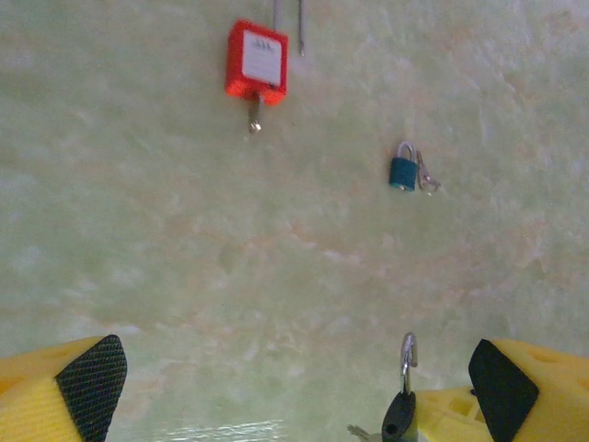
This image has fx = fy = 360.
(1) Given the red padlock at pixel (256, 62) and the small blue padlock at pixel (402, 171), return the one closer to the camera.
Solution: It looks like the red padlock is nearer.
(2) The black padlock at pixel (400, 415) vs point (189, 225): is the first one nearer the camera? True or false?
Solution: True
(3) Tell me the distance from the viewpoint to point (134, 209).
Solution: 0.217 m from the camera.
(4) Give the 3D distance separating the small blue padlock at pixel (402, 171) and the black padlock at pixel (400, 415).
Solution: I get 0.195 m.
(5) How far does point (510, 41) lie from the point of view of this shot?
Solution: Around 0.424 m.
